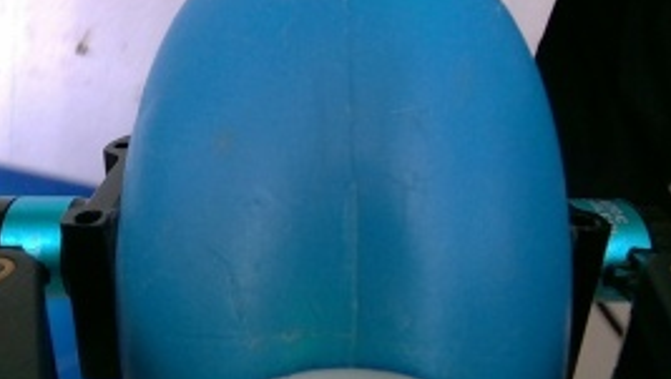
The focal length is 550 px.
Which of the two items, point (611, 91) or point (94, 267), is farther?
point (611, 91)

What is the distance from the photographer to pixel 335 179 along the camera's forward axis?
0.215 ft

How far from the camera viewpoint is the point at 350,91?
6.8cm

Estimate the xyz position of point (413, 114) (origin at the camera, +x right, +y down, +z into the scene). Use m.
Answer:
(0.009, -0.009, 0.068)

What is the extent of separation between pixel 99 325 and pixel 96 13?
262mm

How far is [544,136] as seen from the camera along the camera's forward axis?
0.076 metres

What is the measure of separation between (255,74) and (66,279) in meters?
0.043

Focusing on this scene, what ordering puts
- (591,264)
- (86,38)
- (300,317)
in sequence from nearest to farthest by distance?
(300,317)
(591,264)
(86,38)

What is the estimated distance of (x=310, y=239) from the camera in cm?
6.4

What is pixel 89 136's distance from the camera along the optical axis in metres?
0.319

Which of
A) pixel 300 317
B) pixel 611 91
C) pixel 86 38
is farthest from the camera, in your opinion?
pixel 611 91

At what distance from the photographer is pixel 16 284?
2.62 inches

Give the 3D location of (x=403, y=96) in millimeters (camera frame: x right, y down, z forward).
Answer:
(8, -12, 68)

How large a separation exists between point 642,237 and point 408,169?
48 mm

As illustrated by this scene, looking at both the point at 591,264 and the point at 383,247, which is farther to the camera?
the point at 591,264

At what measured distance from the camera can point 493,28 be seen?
3.01 inches

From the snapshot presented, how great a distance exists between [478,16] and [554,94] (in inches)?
14.71

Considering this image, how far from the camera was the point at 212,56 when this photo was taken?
7.0cm

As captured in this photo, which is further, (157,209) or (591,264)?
(591,264)

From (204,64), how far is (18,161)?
0.310m

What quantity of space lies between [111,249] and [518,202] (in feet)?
0.186

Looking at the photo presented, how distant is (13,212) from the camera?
0.083 meters

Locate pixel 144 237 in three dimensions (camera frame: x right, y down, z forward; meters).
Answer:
(-0.024, 0.006, 0.068)
